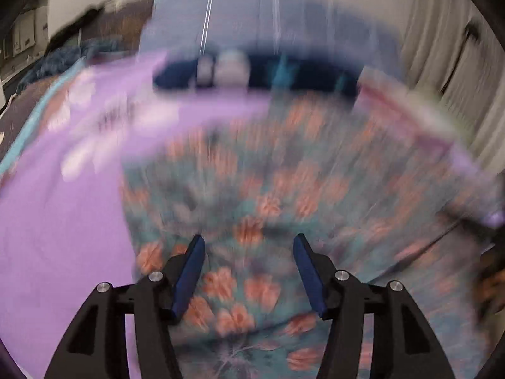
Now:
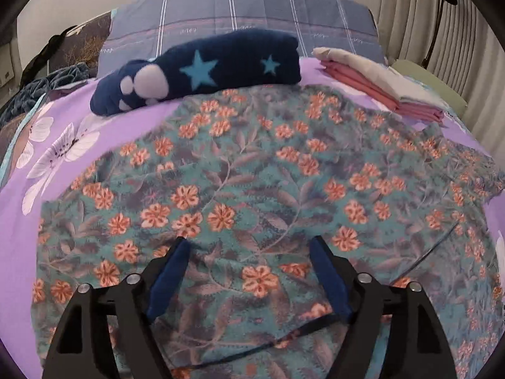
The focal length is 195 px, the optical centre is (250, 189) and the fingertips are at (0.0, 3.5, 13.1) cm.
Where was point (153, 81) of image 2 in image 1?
[237, 67]
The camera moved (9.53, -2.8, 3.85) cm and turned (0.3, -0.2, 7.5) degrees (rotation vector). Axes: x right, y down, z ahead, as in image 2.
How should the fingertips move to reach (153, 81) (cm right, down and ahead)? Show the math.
In image 1: (237, 67)
Lens distortion: too large to triangulate
Depth by eye ≈ 22.4 cm
Right of the camera ≈ -14.0 cm
Down from the camera ≈ -15.6 cm
Offset = (right, down, depth) − fingertips = (-14.0, -15.6, 22.4) − (0.0, 3.5, 13.1) = (-14.0, -19.1, 9.3) cm
Would the fingertips close on that exact spot? no
